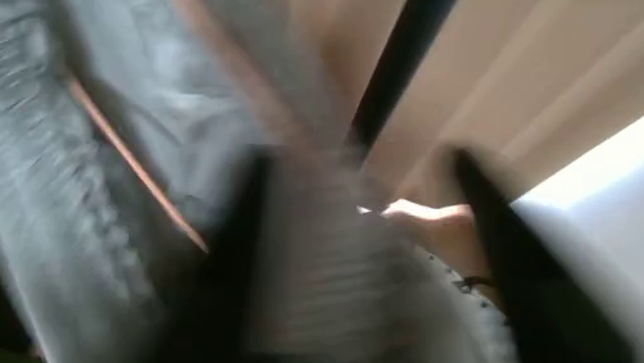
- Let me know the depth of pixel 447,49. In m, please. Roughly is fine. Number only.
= 0.65
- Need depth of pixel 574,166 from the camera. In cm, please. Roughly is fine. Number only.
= 96
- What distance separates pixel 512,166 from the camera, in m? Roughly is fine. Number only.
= 1.04
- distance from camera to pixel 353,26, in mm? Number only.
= 560
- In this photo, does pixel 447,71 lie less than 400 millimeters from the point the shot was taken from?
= no
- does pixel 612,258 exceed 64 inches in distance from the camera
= no
